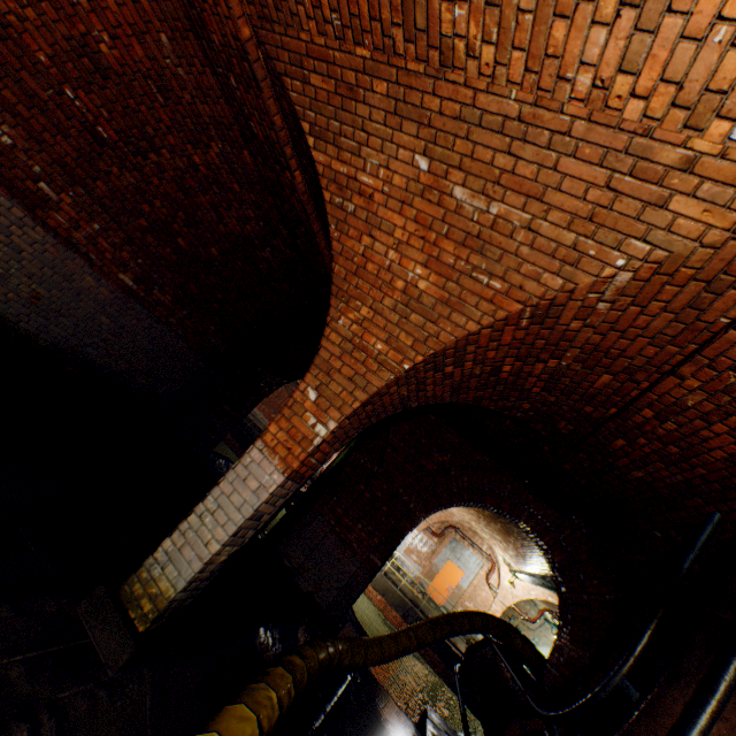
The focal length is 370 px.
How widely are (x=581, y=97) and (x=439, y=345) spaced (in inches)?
69.1

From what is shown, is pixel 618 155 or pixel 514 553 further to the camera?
pixel 514 553

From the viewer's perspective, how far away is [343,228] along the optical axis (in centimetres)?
345

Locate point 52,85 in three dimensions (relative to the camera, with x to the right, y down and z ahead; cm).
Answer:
(-360, -322, 420)

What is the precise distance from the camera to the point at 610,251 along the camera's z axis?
2213mm

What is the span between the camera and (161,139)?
4.92 meters

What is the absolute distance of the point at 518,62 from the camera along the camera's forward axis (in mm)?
1990

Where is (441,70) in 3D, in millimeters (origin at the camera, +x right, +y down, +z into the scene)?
(459, -1870, 2314)

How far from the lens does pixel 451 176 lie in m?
2.66

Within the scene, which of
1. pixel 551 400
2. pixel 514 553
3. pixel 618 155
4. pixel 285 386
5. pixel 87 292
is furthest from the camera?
pixel 285 386

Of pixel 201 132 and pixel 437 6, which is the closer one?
pixel 437 6

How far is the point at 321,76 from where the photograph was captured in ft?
9.76

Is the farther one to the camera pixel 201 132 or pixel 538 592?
pixel 538 592

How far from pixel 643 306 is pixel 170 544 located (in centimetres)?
404

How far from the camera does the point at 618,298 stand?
2428 mm

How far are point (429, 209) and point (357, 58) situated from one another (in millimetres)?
1169

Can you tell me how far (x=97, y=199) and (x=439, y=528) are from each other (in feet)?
67.3

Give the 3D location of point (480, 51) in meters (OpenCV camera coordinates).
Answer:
(0.63, -1.79, 2.08)

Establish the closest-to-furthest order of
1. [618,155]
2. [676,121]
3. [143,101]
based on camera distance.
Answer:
[676,121], [618,155], [143,101]

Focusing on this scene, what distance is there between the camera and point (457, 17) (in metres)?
2.03

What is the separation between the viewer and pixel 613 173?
202cm

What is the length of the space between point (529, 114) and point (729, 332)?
1734 millimetres

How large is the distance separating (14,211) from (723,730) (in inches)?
331
